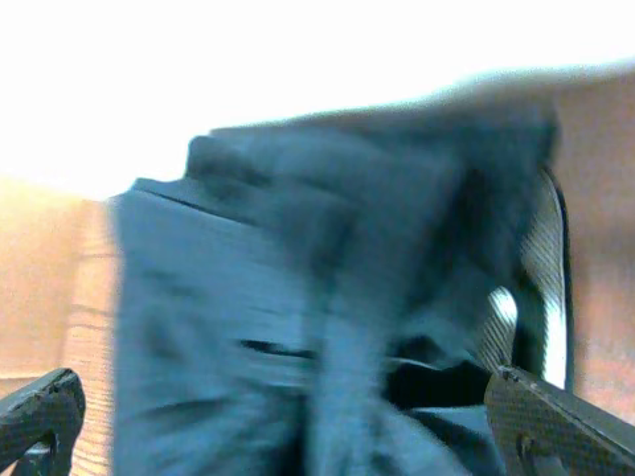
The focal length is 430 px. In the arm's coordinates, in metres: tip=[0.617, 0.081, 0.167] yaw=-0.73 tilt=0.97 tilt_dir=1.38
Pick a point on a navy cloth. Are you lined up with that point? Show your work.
Navy cloth: at (319, 255)
Spot straight below the gripper: (479, 389)
Gap right in the image ≈ -0.056 m
Gap up in the image ≈ 0.067 m
Image right, in the arm's axes = (cos(yaw), sin(yaw)) = (cos(-0.73), sin(-0.73)) = (0.745, -0.667)
Image up, in the arm's axes = (-sin(yaw), cos(yaw)) = (0.667, 0.745)
Move = gap right × image right + gap up × image up = -0.056 × (0.745, -0.667) + 0.067 × (0.667, 0.745) = (0.003, 0.087) m
Target = tip + move = (0.617, 0.081) + (0.003, 0.087) = (0.620, 0.168) m
Length of the move = √(0.003² + 0.087²) = 0.087 m
Lined up (within 0.02 m)? 0.087 ≥ 0.02, so no
